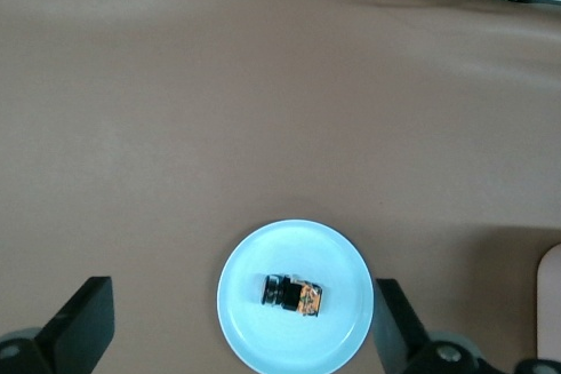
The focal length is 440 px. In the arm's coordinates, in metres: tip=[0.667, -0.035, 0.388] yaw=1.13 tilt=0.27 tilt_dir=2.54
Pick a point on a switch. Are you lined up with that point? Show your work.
Switch: at (295, 295)
Going straight down, the gripper lands at: (251, 241)
Error right in the picture: about 0.051 m
Error up in the picture: about -0.061 m
Picture right, in the arm's axes = (cos(yaw), sin(yaw)) = (cos(1.13), sin(1.13)) = (0.427, 0.904)
Picture up, in the arm's axes = (-sin(yaw), cos(yaw)) = (-0.904, 0.427)
Move = error right * picture right + error up * picture up = 0.051 * (0.427, 0.904) + (-0.061) * (-0.904, 0.427) = (0.077, 0.020) m
Goal = tip + move = (0.667, -0.035) + (0.077, 0.020) = (0.744, -0.015) m
Distance to move = sqrt(0.077^2 + 0.020^2) = 0.080 m
Lined up (within 0.02 m)? 0.080 >= 0.02, so no
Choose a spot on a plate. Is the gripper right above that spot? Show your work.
Plate: at (245, 325)
Going straight down, the gripper lands at: (251, 241)
Error right in the picture: about -0.009 m
Error up in the picture: about -0.099 m
Picture right, in the arm's axes = (cos(yaw), sin(yaw)) = (cos(1.13), sin(1.13)) = (0.427, 0.904)
Picture up, in the arm's axes = (-sin(yaw), cos(yaw)) = (-0.904, 0.427)
Move = error right * picture right + error up * picture up = -0.009 * (0.427, 0.904) + (-0.099) * (-0.904, 0.427) = (0.086, -0.050) m
Goal = tip + move = (0.667, -0.035) + (0.086, -0.050) = (0.753, -0.085) m
Distance to move = sqrt(0.086^2 + (-0.050)^2) = 0.099 m
Lined up (within 0.02 m)? 0.099 >= 0.02, so no
